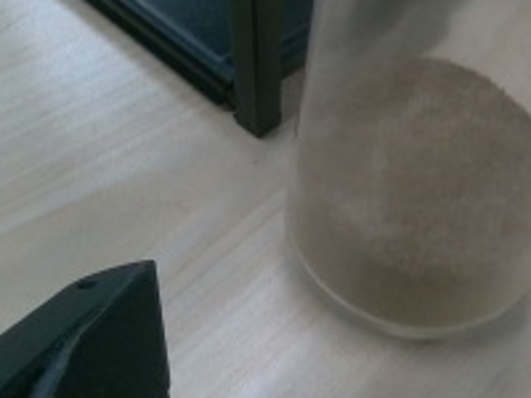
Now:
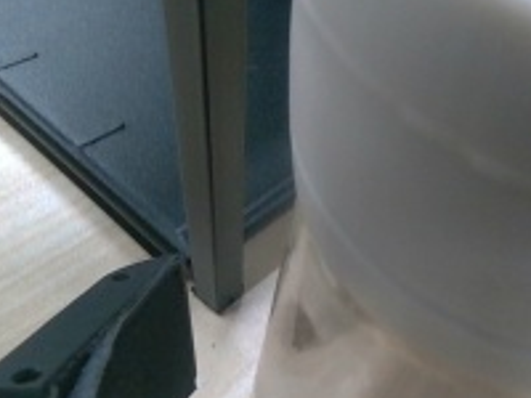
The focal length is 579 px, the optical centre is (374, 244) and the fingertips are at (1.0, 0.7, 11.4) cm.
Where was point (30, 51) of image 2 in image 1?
out of view
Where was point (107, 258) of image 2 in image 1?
[156, 93]
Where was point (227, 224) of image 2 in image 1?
[267, 54]
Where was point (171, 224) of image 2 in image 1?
[215, 54]
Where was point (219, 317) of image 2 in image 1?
[259, 140]
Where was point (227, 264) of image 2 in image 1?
[266, 95]
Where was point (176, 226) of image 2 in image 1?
[220, 55]
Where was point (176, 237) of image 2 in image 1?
[220, 66]
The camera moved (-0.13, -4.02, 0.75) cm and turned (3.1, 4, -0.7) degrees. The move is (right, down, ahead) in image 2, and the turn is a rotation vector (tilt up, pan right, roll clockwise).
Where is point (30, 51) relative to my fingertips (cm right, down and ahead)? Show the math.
Match in image 1: out of view, so can't triangulate
Estimated depth ≈ 19.0 cm
Right of the camera = (x − centre x) × depth / focal length = (30 − 374) × 19.0 / 579 = -11.3 cm
Down from the camera = (y − centre y) × depth / focal length = (51 − 244) × 19.0 / 579 = -6.3 cm
From the fingertips = (right, down, depth) − fingertips = (-11.3, -6.3, 19.0) − (1.0, 0.7, 11.4) = (-12.3, -7.0, 7.6) cm
Between the fingers? no
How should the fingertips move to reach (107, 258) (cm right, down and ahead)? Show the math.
Match in image 1: (156, 93)
Lens distortion: small
With the camera's turn undone = (156, 93) rotated by (-3.1, -4, 0.7) degrees = (113, 119)
Shift in y = 119 − 258 = -139 px
Pixels from centre = 119 − 244 = -125 px
Depth = (focal length × move down − pixels from centre × move ahead) / shift = (579 × (-4.02) − (-125) × 0.75) / (-139) = (-2327.58 − (-93.75)) / (-139) = -2233.83 / (-139) = 16.1 cm
Right of the camera = (x − centre x) × depth / focal length = (107 − 374) × 16.1 / 579 = -7.4 cm
Down from the camera = (y − centre y) × depth / focal length = (258 − 244) × 16.1 / 579 = 0.4 cm
From the fingertips = (right, down, depth) − fingertips = (-7.4, 0.4, 16.1) − (1.0, 0.7, 11.4) = (-8.4, -0.3, 4.7) cm
Between the fingers? no
